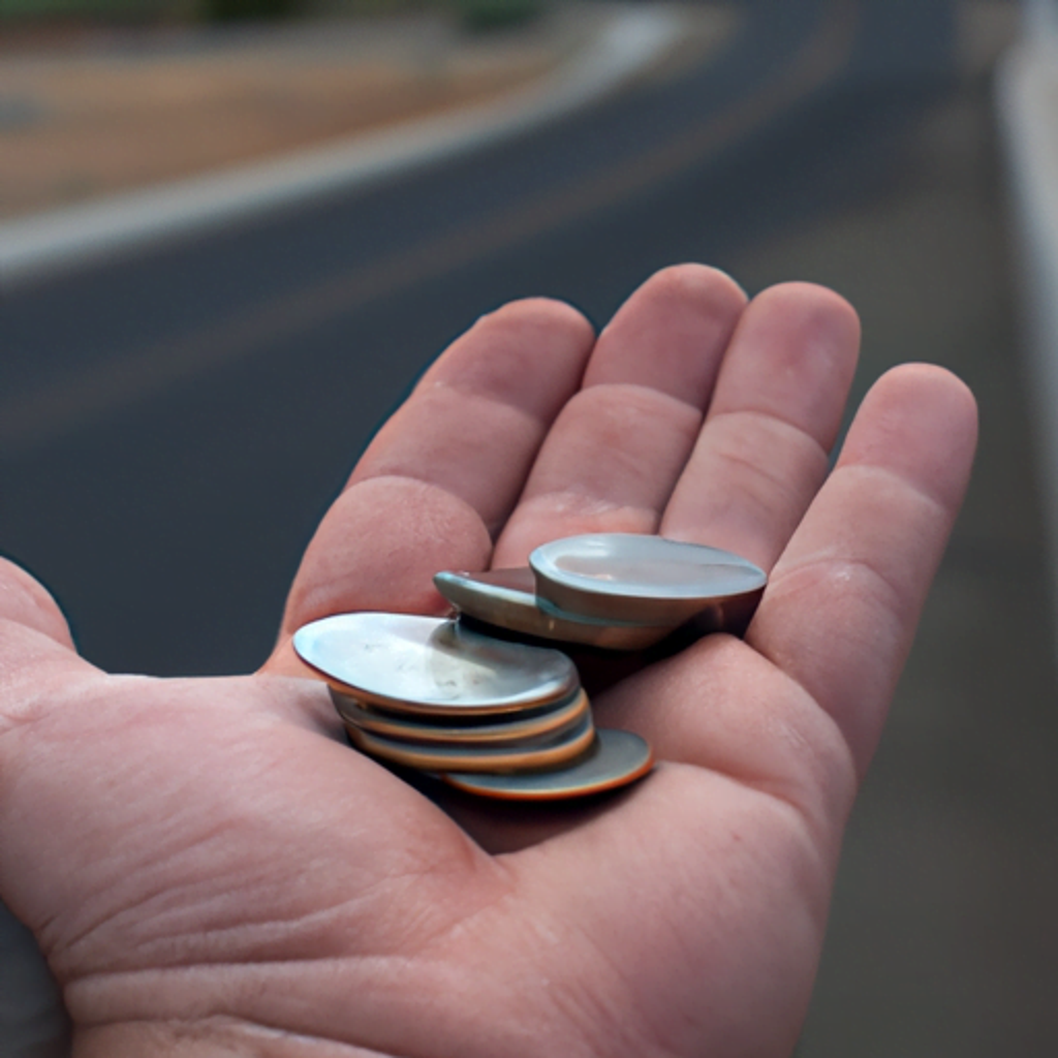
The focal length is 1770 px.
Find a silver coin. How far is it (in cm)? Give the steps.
Position in the image: (432, 664)
Edges: (294, 645), (579, 685)
Apparent size = sqrt((579 - 294)^2 + (685 - 645)^2) = 288 px
Actual size ≈ 2.6 cm
Depth = focal length * actual size / apparent size = 1770 * 2.6 / 288 = 16.0 cm
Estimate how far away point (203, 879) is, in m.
0.142
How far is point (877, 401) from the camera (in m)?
0.184
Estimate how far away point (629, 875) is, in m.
0.142
